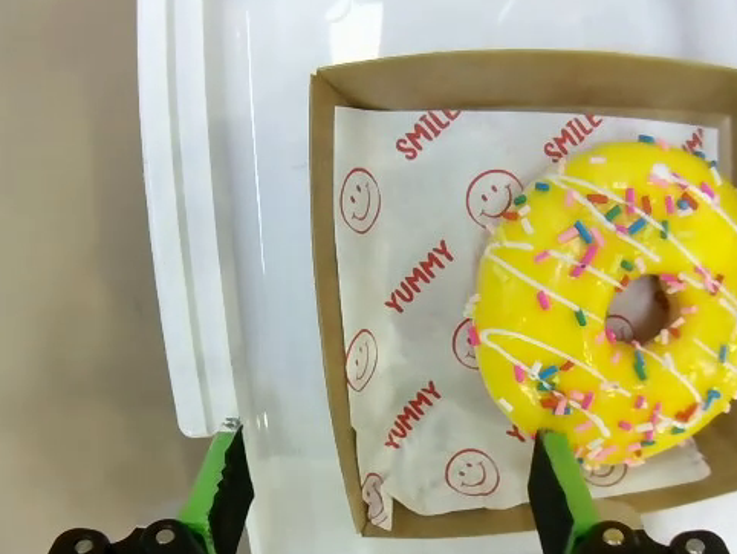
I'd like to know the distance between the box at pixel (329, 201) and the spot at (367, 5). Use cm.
6.0 centimetres.

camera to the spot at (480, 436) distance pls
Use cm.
17.6 centimetres.

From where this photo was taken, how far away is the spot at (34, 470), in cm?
19.7 centimetres.

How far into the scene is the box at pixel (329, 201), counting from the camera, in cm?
14.4 centimetres.

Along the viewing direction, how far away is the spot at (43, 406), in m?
0.190 metres.

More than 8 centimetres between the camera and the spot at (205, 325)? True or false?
True.

